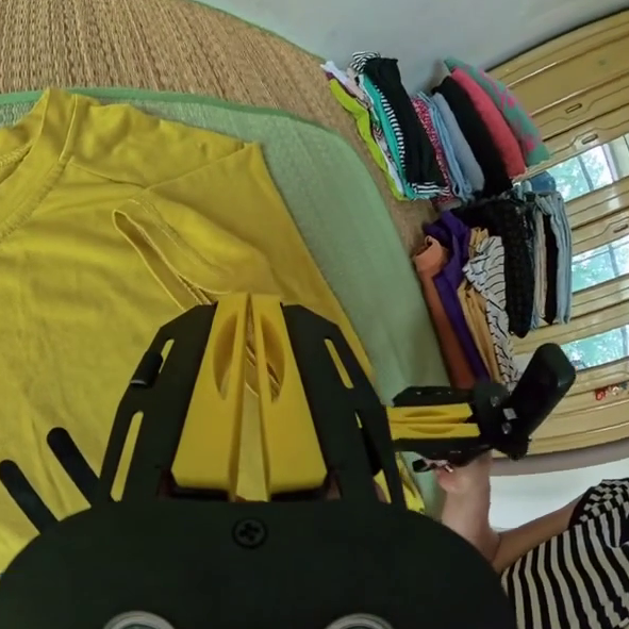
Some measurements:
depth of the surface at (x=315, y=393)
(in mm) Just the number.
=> 83
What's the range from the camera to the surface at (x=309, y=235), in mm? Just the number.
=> 282
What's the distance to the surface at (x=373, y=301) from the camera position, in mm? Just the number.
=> 346
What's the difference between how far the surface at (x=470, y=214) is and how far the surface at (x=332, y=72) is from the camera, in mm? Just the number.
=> 228
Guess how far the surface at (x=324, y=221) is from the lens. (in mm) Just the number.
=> 309
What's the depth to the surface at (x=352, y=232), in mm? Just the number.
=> 351
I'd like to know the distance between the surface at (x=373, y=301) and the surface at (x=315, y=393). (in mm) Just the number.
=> 274
